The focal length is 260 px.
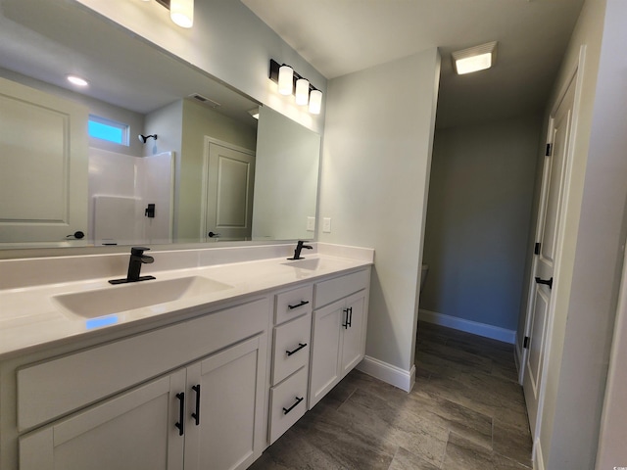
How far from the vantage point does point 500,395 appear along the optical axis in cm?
179

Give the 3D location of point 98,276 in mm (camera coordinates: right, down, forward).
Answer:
(-850, 164, 1014)

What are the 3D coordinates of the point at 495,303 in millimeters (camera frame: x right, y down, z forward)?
(1895, 710, 2676)

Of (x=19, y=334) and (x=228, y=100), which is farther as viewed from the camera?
(x=228, y=100)

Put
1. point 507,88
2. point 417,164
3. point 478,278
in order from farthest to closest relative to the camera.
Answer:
point 478,278 → point 507,88 → point 417,164

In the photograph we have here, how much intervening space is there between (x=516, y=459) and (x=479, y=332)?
165 cm

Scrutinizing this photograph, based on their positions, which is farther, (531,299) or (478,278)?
(478,278)

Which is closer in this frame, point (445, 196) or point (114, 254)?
point (114, 254)

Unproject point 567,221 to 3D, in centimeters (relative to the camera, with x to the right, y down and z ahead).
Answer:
(114, -6, 115)

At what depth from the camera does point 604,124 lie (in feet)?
3.04

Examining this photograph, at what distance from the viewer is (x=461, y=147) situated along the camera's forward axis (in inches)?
113

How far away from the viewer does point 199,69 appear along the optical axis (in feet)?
4.26

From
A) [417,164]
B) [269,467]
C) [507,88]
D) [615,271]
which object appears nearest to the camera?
[615,271]

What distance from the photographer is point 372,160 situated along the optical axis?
193 centimetres

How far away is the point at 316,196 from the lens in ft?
7.14

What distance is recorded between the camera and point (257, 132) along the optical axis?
165 cm

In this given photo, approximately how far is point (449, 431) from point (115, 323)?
68.6 inches

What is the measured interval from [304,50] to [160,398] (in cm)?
209

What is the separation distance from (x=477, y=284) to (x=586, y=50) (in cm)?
220

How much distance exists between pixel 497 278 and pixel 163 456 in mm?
3044

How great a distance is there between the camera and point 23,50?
2.81 feet

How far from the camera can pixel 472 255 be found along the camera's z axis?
9.19 ft

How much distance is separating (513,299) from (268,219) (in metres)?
2.57
